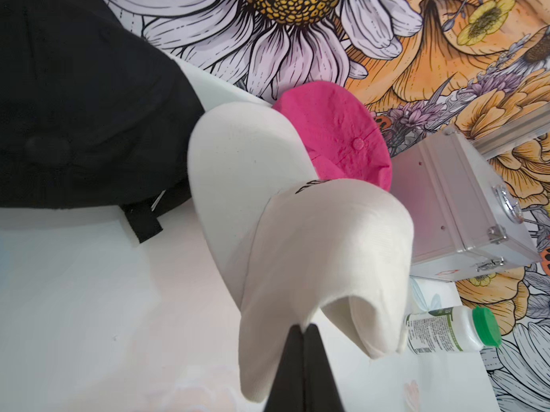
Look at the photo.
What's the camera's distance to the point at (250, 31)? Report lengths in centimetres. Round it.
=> 29 centimetres.
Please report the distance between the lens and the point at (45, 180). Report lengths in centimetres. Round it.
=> 14 centimetres.
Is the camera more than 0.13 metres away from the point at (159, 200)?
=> Yes.
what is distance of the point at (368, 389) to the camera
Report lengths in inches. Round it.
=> 11 inches.
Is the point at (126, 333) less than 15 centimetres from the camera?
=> No.
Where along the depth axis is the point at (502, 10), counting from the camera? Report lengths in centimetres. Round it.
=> 29 centimetres.
